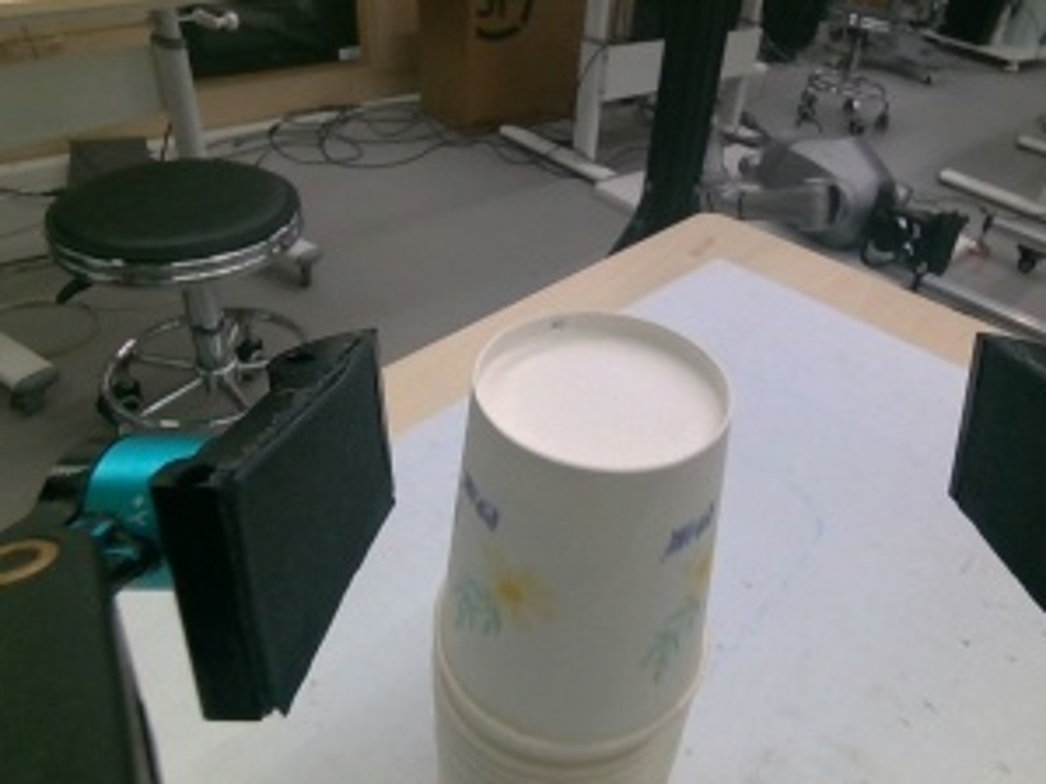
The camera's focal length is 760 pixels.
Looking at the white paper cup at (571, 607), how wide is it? Something like 5.6 centimetres.
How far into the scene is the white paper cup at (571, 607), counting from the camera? 15.4 centimetres or so.
